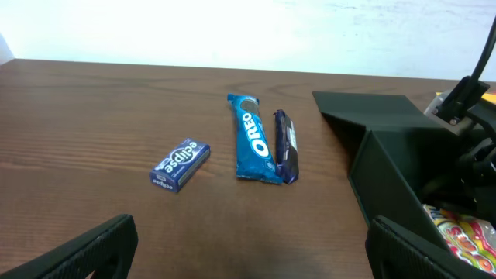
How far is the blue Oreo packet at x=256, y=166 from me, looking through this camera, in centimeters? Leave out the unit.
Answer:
30.1
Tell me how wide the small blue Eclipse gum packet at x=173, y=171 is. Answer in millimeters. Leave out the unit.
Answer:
39
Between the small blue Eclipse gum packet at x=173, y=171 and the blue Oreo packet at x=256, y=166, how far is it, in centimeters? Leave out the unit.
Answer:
9.8
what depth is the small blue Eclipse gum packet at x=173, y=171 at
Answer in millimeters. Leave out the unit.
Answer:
296
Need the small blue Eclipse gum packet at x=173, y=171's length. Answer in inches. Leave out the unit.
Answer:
3.0
